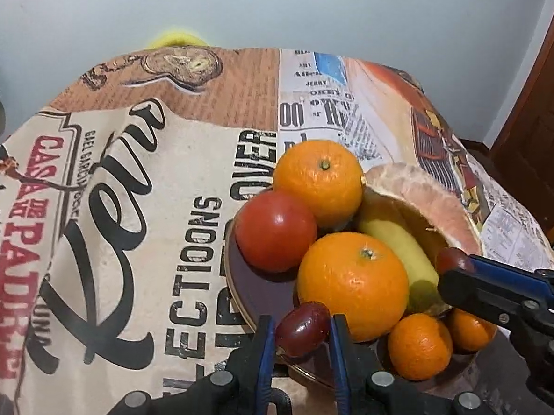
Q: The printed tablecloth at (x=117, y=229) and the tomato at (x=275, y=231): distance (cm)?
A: 12.4 cm
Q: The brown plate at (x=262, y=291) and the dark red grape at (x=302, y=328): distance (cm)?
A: 5.2 cm
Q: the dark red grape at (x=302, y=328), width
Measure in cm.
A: 2.7 cm
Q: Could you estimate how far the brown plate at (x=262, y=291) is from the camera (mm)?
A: 161 mm
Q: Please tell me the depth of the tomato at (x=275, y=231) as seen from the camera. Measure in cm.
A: 15.7 cm
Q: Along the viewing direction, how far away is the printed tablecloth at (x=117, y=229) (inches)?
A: 7.0 in
